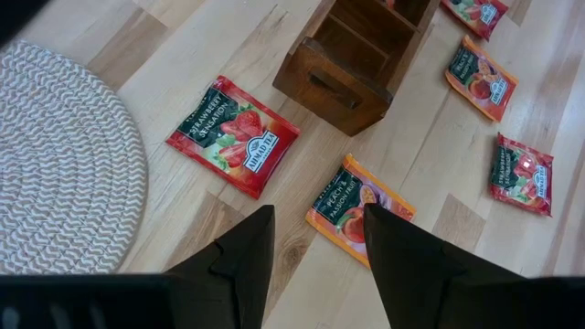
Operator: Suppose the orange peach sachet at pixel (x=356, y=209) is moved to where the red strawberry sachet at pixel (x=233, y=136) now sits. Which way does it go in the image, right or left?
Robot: Left.
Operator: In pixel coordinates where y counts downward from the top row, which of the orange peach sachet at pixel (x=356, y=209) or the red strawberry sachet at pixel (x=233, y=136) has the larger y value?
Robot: The orange peach sachet.
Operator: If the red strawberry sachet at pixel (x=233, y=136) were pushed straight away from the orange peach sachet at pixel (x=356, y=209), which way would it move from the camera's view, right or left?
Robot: Left.
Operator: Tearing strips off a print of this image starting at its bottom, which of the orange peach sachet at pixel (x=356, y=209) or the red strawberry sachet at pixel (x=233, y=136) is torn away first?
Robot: The orange peach sachet.
